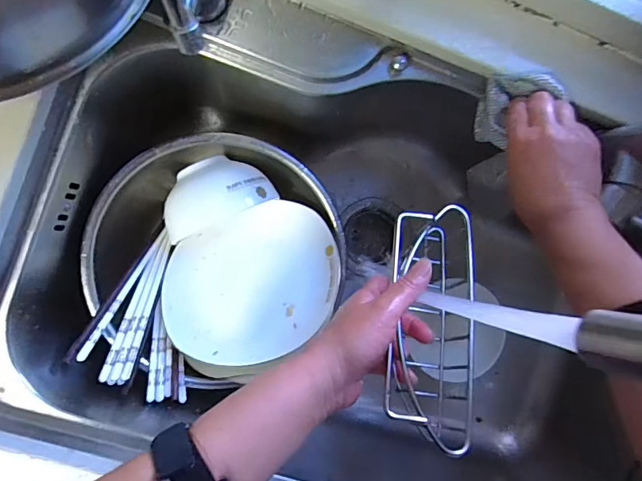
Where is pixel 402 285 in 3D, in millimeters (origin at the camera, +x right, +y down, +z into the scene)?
(65, 36, 352)

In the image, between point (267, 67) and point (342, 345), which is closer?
point (342, 345)

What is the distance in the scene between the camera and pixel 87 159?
44.9cm

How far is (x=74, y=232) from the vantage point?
1.525 feet

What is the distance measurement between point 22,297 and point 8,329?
2.9 centimetres

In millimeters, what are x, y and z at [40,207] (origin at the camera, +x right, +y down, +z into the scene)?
(-247, -29, 408)

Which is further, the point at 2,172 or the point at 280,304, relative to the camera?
the point at 280,304

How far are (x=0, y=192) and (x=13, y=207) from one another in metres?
0.02

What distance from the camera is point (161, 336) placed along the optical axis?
495 mm

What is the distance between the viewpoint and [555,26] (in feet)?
1.33

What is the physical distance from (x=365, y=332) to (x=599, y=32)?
350mm

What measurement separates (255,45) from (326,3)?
7.6 centimetres

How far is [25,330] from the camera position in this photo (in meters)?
0.43

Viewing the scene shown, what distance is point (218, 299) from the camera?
516mm

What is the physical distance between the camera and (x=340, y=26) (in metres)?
0.42

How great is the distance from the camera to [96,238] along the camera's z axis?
0.47 metres

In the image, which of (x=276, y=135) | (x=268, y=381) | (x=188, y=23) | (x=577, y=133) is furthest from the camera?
(x=276, y=135)

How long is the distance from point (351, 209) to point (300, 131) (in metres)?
0.13

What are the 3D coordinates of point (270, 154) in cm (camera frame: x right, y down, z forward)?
(-5.5, -9.6, 50.2)

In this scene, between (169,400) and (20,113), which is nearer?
(20,113)

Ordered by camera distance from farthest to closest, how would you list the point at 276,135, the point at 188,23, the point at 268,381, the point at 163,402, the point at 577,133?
the point at 276,135 > the point at 163,402 > the point at 577,133 > the point at 268,381 > the point at 188,23

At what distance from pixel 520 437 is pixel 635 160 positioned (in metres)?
0.42

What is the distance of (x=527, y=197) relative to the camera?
1.240ft
